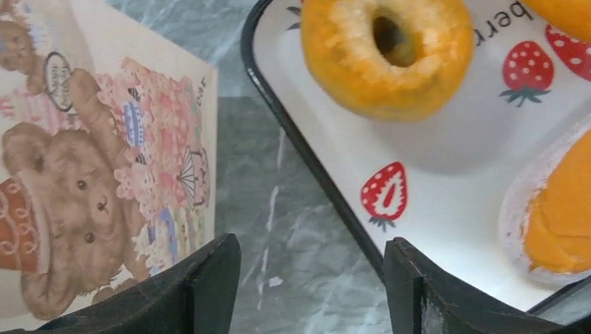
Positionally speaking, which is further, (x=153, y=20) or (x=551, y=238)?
(x=153, y=20)

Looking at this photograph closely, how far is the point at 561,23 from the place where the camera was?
0.242m

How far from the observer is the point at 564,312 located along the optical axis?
0.244 m

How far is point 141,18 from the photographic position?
1.125ft

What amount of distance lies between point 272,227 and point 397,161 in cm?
9.5

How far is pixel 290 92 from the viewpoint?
300 millimetres

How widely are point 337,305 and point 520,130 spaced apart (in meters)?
0.162

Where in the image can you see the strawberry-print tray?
(455, 156)

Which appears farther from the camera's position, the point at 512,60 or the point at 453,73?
the point at 512,60

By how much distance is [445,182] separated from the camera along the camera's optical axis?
27.0 cm

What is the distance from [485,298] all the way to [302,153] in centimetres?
19.9

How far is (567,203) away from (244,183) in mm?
197

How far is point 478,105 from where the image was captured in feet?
0.902

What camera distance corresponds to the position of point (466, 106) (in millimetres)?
276

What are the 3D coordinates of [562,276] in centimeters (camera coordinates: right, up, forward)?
(13.6, -5.6, 20.7)

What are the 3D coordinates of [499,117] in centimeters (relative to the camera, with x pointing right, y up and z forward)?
(13.1, 3.2, 27.1)

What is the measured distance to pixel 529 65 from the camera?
272 millimetres

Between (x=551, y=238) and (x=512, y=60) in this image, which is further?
(x=512, y=60)

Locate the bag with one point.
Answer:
(46, 146)
